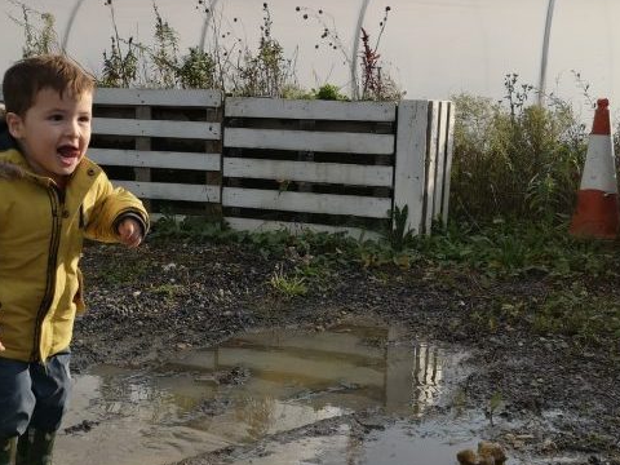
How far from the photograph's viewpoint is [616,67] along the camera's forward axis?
1106 centimetres

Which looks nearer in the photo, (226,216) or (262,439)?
(262,439)

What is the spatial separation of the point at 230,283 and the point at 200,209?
162cm

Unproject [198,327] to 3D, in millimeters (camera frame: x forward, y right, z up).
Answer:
(5625, -659, -558)

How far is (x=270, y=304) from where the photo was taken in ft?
20.3

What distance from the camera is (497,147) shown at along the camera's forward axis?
8.71 m

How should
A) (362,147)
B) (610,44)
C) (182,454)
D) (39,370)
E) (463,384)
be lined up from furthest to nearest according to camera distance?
1. (610,44)
2. (362,147)
3. (463,384)
4. (182,454)
5. (39,370)

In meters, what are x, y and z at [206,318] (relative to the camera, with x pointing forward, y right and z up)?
(5.80, -0.63, -0.52)

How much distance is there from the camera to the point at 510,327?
227 inches

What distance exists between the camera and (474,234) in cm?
805

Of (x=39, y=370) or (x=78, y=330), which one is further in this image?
(x=78, y=330)

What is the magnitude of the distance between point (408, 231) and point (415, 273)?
693 millimetres

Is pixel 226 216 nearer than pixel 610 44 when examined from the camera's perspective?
Yes

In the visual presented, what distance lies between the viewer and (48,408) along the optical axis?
3.19 metres

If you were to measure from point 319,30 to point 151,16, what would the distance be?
261 centimetres

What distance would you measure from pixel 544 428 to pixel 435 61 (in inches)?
320

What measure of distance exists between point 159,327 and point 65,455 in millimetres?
1925

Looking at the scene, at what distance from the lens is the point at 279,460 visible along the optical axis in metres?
3.72

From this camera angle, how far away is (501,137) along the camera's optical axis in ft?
29.1

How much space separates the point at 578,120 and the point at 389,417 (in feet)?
23.1

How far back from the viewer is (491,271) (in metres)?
6.95

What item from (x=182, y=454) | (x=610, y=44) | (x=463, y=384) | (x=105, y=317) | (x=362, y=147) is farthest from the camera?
(x=610, y=44)

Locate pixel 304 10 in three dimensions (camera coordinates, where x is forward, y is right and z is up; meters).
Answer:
(12.61, -0.08, 2.92)
